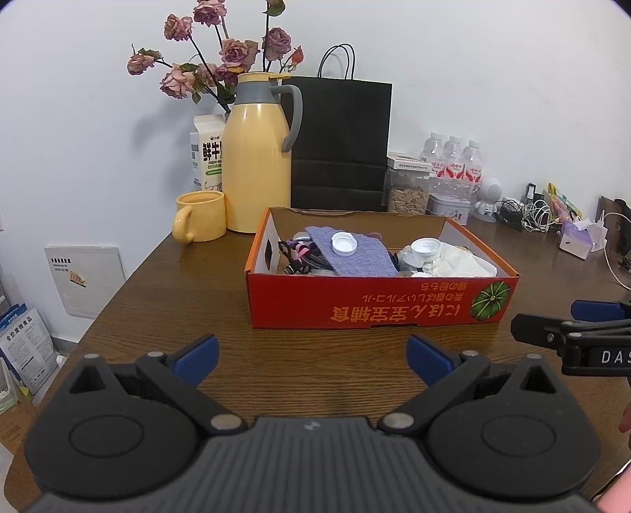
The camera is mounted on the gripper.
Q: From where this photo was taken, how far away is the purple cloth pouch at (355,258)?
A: 34.7cm
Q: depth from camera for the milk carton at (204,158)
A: 57.0cm
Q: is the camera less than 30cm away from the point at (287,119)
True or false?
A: false
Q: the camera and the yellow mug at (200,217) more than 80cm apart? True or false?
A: false
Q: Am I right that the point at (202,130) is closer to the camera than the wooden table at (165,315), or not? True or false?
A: false
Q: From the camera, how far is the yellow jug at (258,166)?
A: 51.2cm
